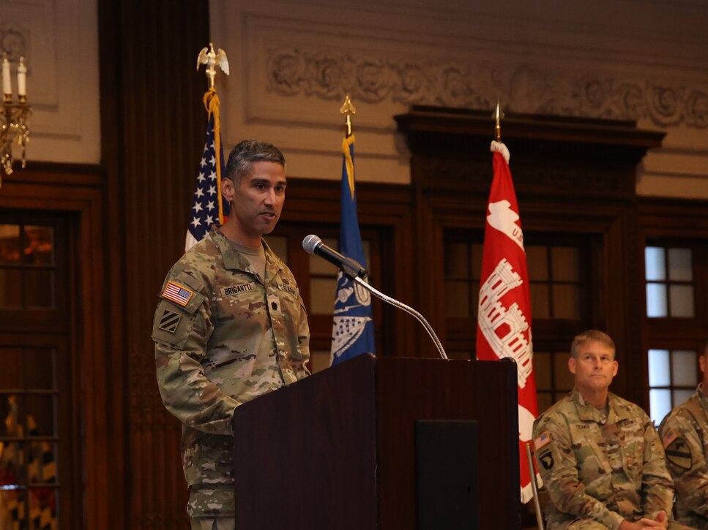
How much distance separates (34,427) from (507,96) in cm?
396

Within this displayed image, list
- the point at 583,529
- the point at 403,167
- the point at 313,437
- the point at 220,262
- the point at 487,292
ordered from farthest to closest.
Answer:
1. the point at 403,167
2. the point at 487,292
3. the point at 583,529
4. the point at 220,262
5. the point at 313,437

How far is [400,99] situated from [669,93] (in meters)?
2.33

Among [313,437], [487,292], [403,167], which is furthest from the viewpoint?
[403,167]

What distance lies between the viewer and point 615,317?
563 inches

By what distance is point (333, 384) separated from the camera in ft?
13.8

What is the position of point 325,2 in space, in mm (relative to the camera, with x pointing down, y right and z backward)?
(-1524, -166, -13218)

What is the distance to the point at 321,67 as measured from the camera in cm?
1309

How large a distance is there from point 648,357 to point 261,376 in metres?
9.35

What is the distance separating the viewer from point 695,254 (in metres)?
15.1

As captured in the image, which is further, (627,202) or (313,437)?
(627,202)

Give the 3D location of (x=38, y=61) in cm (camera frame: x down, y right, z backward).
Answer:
(-105, -162, -1173)

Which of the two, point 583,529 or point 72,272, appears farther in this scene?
point 72,272

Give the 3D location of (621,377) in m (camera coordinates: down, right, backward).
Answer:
(0.70, 1.67, -14.16)

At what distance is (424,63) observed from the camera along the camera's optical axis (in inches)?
536

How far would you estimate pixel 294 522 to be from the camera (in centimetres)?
452

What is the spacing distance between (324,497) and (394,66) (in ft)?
30.6

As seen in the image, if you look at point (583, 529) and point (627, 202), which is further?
point (627, 202)

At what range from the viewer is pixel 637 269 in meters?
14.5

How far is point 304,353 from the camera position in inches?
225

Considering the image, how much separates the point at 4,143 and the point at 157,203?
231 centimetres

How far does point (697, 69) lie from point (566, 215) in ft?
5.57

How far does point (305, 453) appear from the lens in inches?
175
